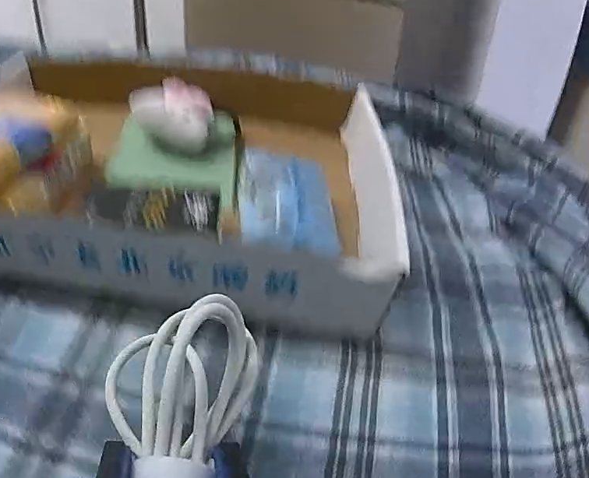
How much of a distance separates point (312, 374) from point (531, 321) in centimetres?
13.0

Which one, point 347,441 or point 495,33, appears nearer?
point 347,441

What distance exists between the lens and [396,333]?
0.669 feet

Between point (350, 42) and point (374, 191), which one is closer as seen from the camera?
point (374, 191)

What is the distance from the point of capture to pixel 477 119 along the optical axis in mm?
330

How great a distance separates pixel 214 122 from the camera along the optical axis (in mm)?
291

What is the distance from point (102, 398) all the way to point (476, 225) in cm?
23.4

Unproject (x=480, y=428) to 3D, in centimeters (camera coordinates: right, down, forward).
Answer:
(7.9, 7.0, 17.4)

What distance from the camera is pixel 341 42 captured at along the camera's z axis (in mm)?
1108

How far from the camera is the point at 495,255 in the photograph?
263 mm

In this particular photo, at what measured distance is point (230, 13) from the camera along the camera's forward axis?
1081mm

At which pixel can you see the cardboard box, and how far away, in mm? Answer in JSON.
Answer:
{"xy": [368, 273], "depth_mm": 172}

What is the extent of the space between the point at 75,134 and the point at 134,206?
0.249 feet

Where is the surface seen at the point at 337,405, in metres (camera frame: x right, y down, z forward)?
(0.018, 0.060, 0.170)

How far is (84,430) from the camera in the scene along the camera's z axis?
0.141 meters

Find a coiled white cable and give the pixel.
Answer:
(182, 374)

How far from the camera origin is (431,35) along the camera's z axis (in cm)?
149.9

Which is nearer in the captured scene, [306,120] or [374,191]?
[374,191]

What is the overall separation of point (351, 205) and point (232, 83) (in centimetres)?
11.8
